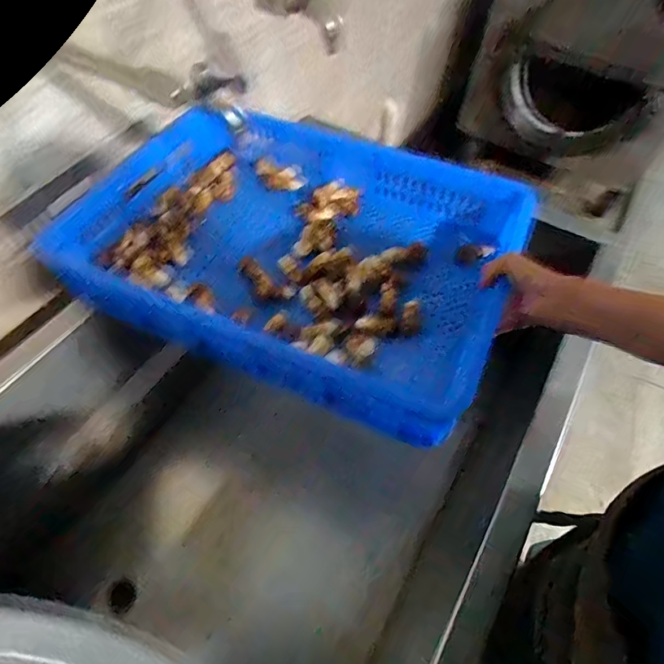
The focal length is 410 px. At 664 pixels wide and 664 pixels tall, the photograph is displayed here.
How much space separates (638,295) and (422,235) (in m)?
0.36

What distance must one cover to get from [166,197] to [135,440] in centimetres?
44.4

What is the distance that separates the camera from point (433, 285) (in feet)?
2.04

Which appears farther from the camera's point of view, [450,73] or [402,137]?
[402,137]

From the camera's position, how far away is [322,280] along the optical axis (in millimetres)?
598

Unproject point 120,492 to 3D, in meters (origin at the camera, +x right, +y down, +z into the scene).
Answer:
(-0.382, 0.289, 0.745)

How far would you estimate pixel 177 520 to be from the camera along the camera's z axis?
77.9 cm

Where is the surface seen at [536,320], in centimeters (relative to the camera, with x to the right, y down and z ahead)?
(23.7, -1.3, 48.0)

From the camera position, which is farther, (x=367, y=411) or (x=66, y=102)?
(x=66, y=102)

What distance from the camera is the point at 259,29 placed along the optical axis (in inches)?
32.90

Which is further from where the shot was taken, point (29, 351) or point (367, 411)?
point (29, 351)

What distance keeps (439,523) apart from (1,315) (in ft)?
2.71

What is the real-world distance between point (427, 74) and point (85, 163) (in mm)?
1084

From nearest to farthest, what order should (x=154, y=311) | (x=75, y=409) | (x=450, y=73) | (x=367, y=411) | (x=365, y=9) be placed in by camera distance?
(x=367, y=411)
(x=154, y=311)
(x=75, y=409)
(x=365, y=9)
(x=450, y=73)

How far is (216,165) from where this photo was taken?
72.2 cm

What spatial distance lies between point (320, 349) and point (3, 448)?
0.54m

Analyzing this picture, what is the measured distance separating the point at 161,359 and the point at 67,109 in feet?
1.37

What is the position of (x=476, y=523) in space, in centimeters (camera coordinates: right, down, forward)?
(24.1, 31.8, 68.7)

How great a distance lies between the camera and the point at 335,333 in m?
0.55

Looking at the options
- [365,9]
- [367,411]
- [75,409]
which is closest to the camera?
[367,411]

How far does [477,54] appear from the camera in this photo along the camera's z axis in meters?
1.02

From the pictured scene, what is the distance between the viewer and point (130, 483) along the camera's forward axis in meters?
0.76

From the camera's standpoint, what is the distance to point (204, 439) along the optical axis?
804 millimetres
